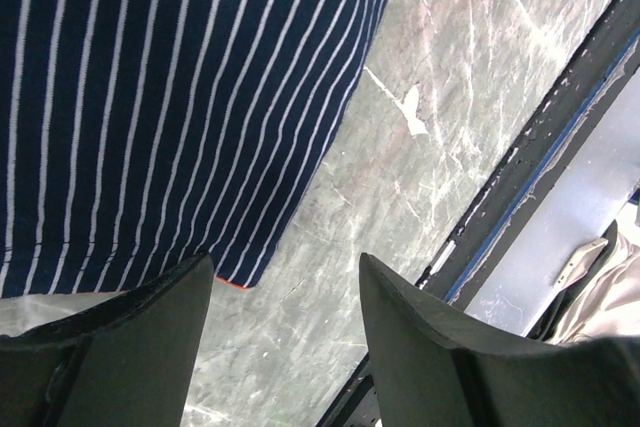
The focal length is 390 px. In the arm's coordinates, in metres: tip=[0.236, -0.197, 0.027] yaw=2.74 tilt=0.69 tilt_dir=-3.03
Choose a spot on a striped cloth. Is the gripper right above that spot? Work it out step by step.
Striped cloth: at (131, 119)
Spot straight below the gripper: (256, 236)
Error right in the image ≈ -0.039 m
Error up in the image ≈ 0.058 m
Image right, in the arm's axes = (cos(yaw), sin(yaw)) = (cos(2.74), sin(2.74)) = (-0.920, 0.391)
Image up, in the arm's axes = (-sin(yaw), cos(yaw)) = (-0.391, -0.920)
Move = error right × image right + error up × image up = -0.039 × (-0.920, 0.391) + 0.058 × (-0.391, -0.920) = (0.013, -0.069) m
New position = tip + move = (0.236, -0.197) + (0.013, -0.069) = (0.249, -0.266) m
Distance to move = √(0.013² + (-0.069)²) = 0.070 m
Lined up (within 0.02 m)? 0.070 ≥ 0.02, so no
